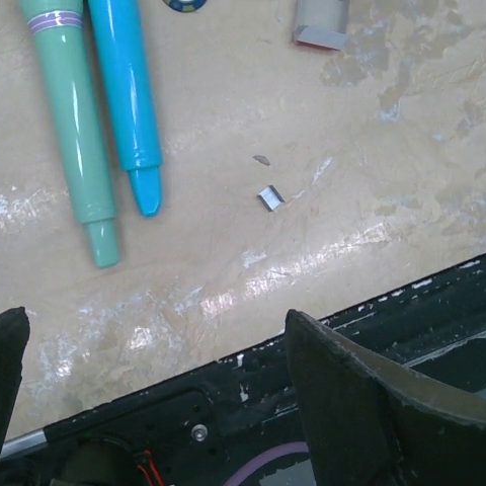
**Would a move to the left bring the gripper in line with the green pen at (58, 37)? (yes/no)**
yes

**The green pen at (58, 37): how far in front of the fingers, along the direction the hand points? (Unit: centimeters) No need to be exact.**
21

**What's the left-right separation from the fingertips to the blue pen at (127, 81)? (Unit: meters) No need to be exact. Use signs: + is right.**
-0.03

